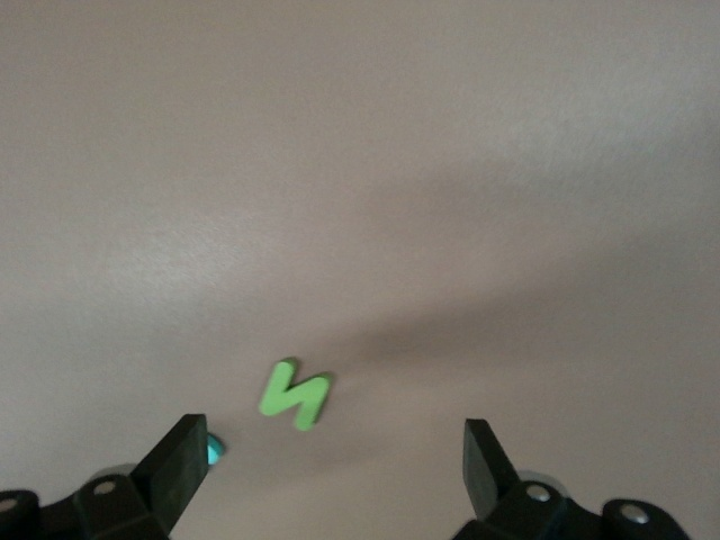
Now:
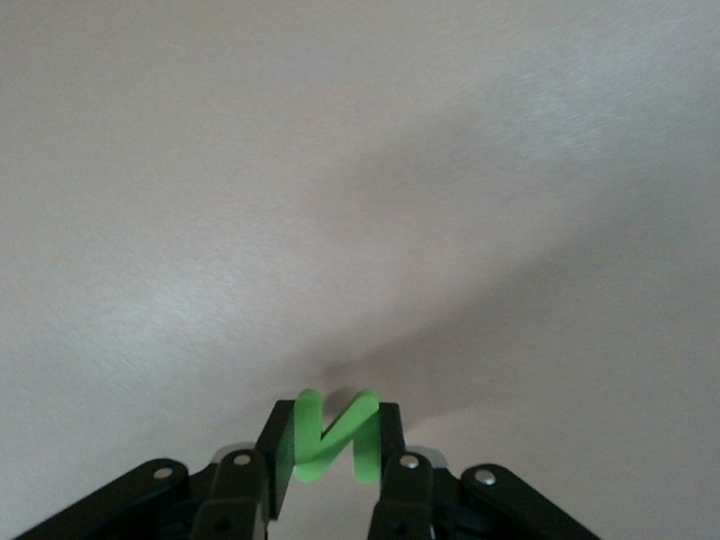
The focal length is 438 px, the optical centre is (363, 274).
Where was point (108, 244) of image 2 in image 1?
[153, 210]
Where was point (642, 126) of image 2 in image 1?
[561, 222]
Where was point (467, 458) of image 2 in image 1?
[379, 429]
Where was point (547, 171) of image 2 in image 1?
[486, 237]
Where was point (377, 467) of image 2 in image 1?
[311, 416]
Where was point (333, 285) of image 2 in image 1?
[312, 281]
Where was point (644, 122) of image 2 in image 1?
[563, 219]
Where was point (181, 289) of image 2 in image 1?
[200, 257]
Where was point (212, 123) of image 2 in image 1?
[252, 141]
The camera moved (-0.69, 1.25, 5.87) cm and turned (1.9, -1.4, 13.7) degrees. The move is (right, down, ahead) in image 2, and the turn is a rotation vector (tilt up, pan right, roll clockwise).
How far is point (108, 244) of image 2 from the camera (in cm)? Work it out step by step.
Match in image 1: (153, 210)
Lens distortion: small
Without the rotation = (153, 210) rotated by (-1.9, 1.4, -13.7) degrees = (159, 275)
Shift in x = 159 - 108 = 51 px
Pixels from centre = 159 - 363 = -204 px
Depth = (focal length * move right - pixels from centre * move ahead) / shift = (438 * (-0.69) - (-204) * 5.87) / 51 = (-302.22 - (-1197.48)) / 51 = 895.26 / 51 = 17.6 cm
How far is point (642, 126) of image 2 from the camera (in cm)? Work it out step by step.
Match in image 1: (561, 222)
Lens distortion: small
Without the rotation = (561, 222) rotated by (-1.9, 1.4, -13.7) degrees = (556, 189)
Shift in x = 556 - 642 = -86 px
Pixels from centre = 556 - 363 = 193 px
Depth = (focal length * move right - pixels from centre * move ahead) / shift = (438 * (-0.69) - 193 * 5.87) / (-86) = (-302.22 - 1132.91) / (-86) = -1435.13 / (-86) = 16.7 cm
